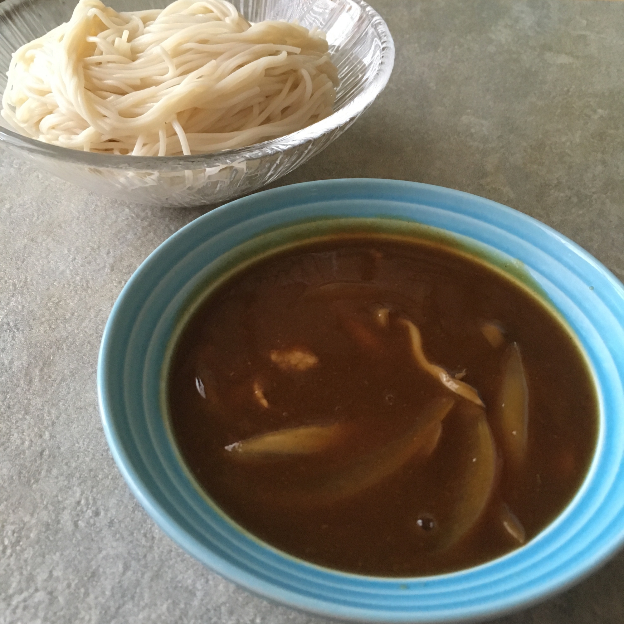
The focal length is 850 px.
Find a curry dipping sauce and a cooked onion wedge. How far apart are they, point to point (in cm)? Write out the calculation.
Curry dipping sauce: pixel (382, 404), depth ≈ 27.7 cm
Cooked onion wedge: pixel (385, 457), depth ≈ 26.5 cm
Difference in the image plane ≈ 1.5 cm
Depth difference = 27.7 - 26.5 = 1.2 cm
Distance = √(difference in the image plane² + depth difference²) = √(1.5² + 1.2²) = 1.9 cm
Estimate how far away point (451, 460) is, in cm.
26.6
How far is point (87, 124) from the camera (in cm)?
36.2
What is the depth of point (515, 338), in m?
0.295
